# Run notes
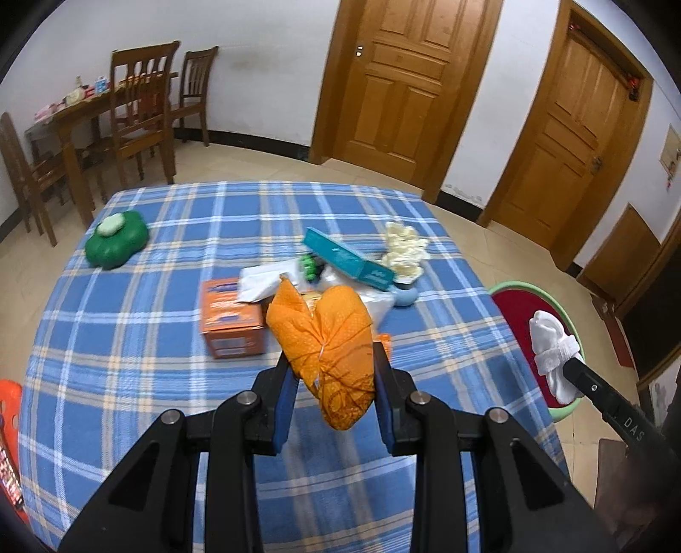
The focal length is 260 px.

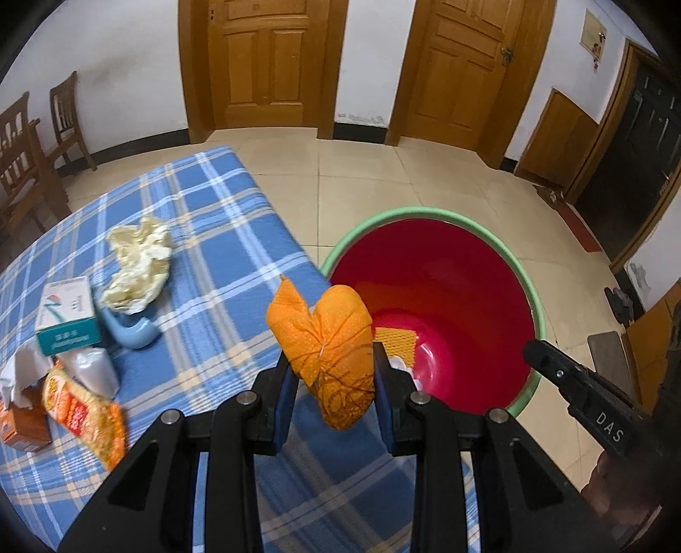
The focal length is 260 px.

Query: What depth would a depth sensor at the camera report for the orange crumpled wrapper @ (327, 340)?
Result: 3.9 in
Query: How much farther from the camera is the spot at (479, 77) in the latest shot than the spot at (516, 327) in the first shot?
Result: 33.5 in
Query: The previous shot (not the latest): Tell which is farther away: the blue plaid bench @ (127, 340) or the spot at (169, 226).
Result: the spot at (169, 226)
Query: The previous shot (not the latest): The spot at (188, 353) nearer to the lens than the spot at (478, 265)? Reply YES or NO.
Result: YES
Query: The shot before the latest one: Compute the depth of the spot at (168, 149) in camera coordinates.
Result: 47.8 in
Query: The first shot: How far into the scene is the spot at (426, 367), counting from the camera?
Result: 8.6 in
